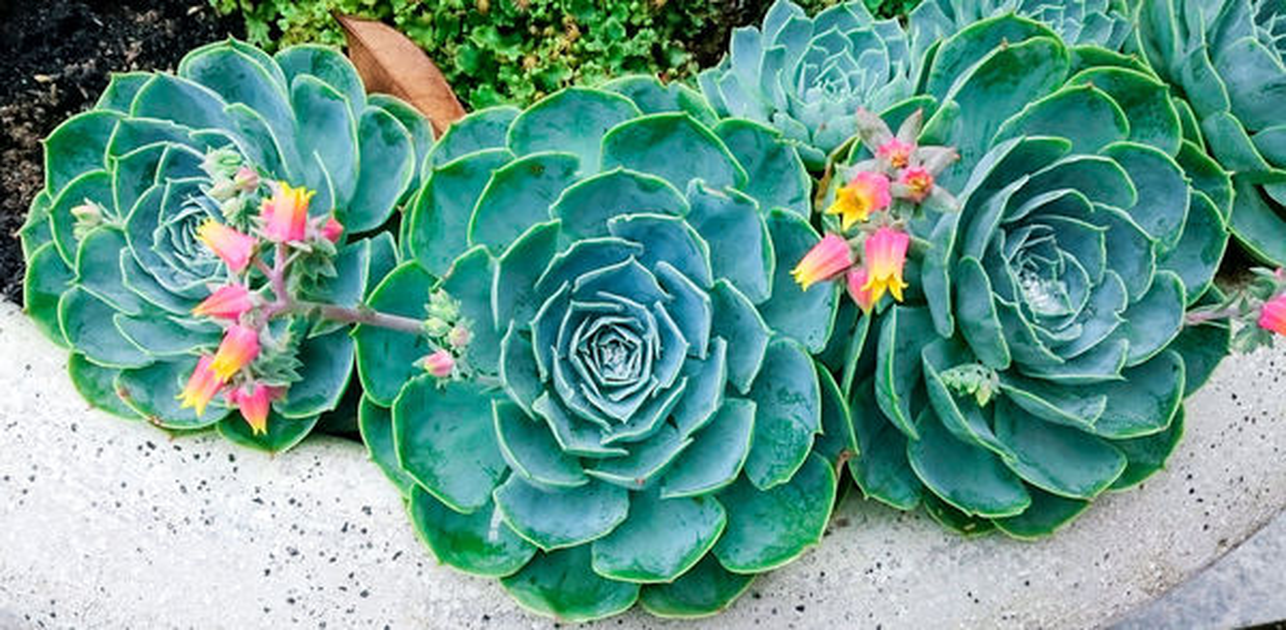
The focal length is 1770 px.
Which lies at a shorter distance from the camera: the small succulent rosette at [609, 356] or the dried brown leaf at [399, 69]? the small succulent rosette
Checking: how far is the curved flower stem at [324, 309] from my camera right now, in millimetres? 560 mm
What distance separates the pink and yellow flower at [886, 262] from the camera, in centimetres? 51.8 cm
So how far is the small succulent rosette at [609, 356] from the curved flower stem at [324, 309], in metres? 0.092 m
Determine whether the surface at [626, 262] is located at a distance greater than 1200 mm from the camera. no
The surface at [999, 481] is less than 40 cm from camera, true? no
